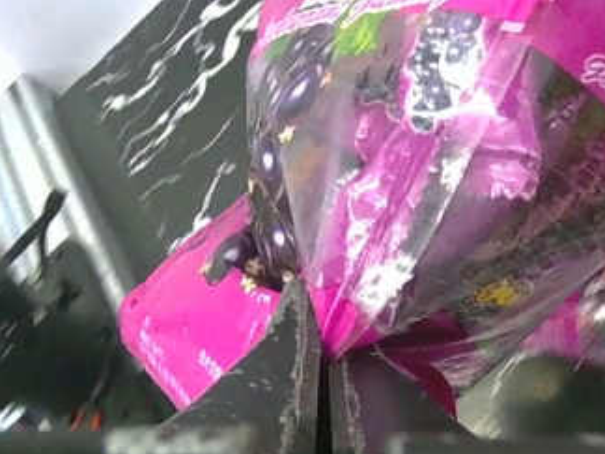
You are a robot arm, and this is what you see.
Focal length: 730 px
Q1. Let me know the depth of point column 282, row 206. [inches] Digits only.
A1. 5.6

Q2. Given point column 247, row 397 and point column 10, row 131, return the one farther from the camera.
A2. point column 10, row 131

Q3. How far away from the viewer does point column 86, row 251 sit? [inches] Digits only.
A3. 20.1

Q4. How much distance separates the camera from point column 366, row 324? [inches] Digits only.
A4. 4.2

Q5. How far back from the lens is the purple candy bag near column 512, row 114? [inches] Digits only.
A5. 4.3

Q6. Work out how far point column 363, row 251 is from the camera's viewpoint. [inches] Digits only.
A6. 4.4

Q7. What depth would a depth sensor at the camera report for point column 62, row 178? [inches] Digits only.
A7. 22.2

